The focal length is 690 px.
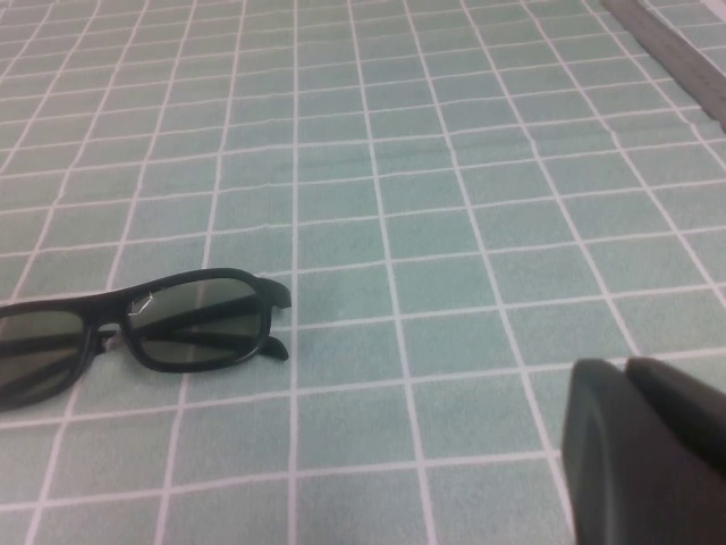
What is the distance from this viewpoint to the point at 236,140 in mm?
454

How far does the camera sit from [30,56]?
58.0cm

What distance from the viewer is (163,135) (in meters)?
0.466

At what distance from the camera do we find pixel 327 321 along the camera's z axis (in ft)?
1.057

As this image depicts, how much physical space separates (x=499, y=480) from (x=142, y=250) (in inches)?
8.95

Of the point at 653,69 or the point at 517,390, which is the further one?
the point at 653,69

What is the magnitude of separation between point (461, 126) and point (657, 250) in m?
0.157

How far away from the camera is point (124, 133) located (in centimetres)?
47.4

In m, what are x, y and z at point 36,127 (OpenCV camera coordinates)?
(-0.228, -0.112, 0.488)

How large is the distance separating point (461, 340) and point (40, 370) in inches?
7.47

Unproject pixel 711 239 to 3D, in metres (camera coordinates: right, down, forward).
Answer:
(0.175, -0.024, 0.346)

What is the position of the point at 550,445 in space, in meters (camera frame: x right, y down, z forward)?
(0.072, 0.060, 0.264)

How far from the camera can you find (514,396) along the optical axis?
0.926 feet

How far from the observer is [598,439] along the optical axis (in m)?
0.100

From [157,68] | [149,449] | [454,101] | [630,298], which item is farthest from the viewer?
[157,68]

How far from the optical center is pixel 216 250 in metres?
0.370

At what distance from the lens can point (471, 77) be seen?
49.4 cm

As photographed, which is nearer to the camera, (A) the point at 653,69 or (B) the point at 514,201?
(B) the point at 514,201

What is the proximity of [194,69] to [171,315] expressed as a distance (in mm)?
279

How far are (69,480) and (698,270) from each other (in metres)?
0.291

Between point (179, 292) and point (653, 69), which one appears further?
point (653, 69)

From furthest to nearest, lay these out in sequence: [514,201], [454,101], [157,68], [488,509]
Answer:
1. [157,68]
2. [454,101]
3. [514,201]
4. [488,509]

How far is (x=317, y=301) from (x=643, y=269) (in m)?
0.158
